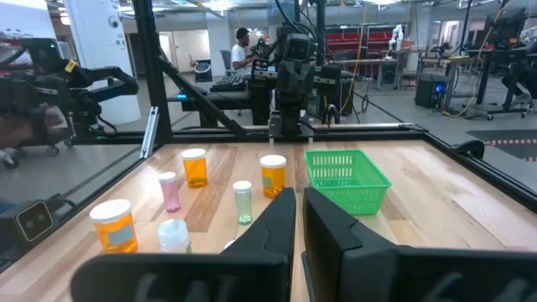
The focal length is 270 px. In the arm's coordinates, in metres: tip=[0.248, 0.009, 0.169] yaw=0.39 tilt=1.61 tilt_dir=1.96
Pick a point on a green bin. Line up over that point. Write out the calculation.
Green bin: at (347, 177)
Spot straight below the gripper: below the image
Error right in the image ≈ 0.128 m
Error up in the image ≈ 0.390 m
Image right, in the arm's axes = (cos(yaw), sin(yaw)) = (cos(0.39), sin(0.39)) = (0.925, 0.380)
Image up, in the arm's axes = (-sin(yaw), cos(yaw)) = (-0.380, 0.925)
Move = error right * image right + error up * image up = 0.128 * (0.925, 0.380) + 0.390 * (-0.380, 0.925) = (-0.030, 0.409) m
Target = tip + move = (0.248, 0.009) + (-0.030, 0.409) = (0.218, 0.418) m
Distance to move = sqrt((-0.030)^2 + 0.409^2) = 0.410 m
Lined up already (within 0.02 m)? 0.410 >= 0.02, so no
